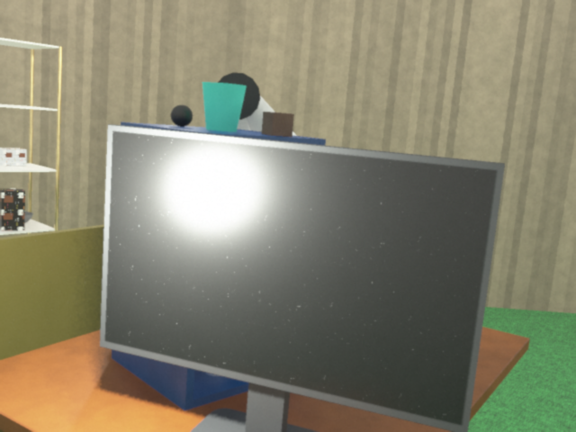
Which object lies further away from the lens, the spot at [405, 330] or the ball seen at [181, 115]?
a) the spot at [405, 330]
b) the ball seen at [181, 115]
b

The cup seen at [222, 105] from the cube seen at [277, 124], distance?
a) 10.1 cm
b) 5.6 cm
a

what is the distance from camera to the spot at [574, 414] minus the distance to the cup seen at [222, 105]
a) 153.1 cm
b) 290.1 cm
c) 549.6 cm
a

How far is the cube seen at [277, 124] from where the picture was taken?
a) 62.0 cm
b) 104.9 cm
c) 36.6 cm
b

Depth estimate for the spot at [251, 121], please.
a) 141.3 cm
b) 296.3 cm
a

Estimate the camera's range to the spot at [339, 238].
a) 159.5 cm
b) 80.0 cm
b

